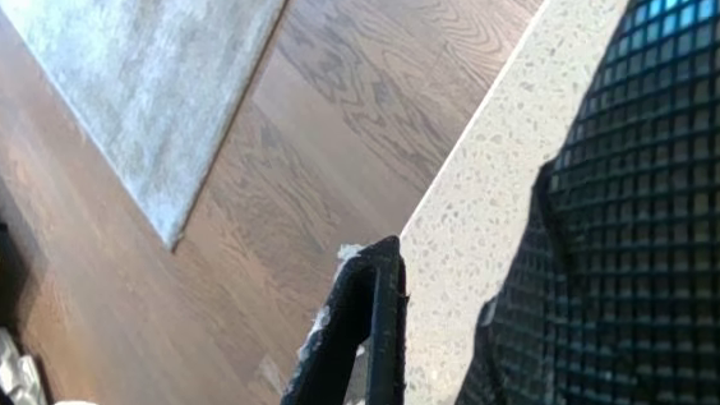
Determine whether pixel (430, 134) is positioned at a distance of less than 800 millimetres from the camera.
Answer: nope
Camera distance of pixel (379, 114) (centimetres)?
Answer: 165.2 centimetres
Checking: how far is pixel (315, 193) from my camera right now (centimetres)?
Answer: 176.8 centimetres
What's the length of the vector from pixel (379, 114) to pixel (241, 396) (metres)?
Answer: 0.763 metres
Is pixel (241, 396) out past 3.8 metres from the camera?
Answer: nope
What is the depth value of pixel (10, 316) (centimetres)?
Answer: 280.2 centimetres
